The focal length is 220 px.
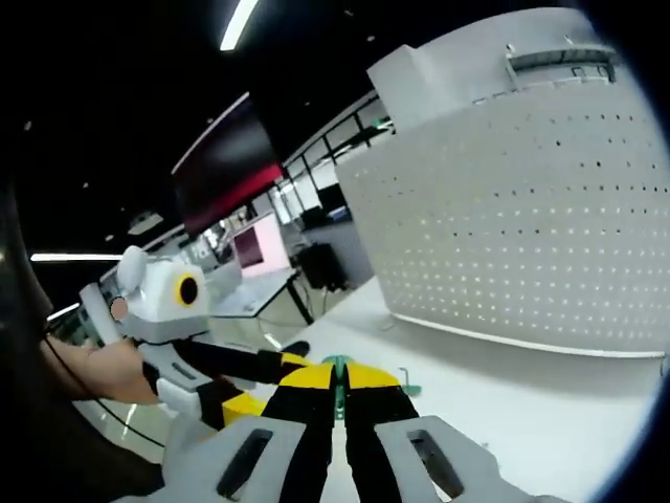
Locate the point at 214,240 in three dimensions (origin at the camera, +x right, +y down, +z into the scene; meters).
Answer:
(-3.089, -0.473, 4.857)

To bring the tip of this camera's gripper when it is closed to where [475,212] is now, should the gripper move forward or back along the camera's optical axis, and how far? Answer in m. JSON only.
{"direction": "forward", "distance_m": 0.127}

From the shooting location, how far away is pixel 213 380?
0.359 ft

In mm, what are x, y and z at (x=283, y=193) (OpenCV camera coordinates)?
(-1613, -1911, 6067)

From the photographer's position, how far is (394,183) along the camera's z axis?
1.116 feet

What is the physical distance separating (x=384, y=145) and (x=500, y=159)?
18.1 cm

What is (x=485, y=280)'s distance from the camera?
287 mm

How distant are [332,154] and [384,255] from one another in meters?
4.562

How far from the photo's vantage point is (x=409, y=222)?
0.356 metres

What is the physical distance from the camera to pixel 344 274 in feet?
9.088

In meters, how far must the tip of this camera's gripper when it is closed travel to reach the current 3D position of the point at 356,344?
0.381

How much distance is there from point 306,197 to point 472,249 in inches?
227.17

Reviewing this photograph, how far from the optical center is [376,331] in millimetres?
497

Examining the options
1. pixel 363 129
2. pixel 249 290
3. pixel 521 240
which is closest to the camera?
pixel 521 240

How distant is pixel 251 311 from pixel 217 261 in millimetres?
5004

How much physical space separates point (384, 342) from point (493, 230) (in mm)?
319

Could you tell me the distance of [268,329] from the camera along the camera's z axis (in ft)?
3.978

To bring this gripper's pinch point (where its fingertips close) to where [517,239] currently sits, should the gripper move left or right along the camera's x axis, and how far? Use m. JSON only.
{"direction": "right", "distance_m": 0.221}

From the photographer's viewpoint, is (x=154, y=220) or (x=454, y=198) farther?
(x=154, y=220)

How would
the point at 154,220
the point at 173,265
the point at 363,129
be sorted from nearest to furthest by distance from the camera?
the point at 173,265 < the point at 363,129 < the point at 154,220

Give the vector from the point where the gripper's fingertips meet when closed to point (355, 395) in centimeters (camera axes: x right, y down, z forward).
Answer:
(-0.5, -0.4, -5.5)

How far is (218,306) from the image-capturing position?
82.7 centimetres

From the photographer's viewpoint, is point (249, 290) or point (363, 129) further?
point (363, 129)

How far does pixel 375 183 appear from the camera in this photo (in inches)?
14.55

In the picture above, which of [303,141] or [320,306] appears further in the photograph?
[303,141]

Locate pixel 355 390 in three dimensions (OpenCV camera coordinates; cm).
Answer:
(0.6, 5.1, 7.7)

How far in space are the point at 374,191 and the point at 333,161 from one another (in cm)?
462.2
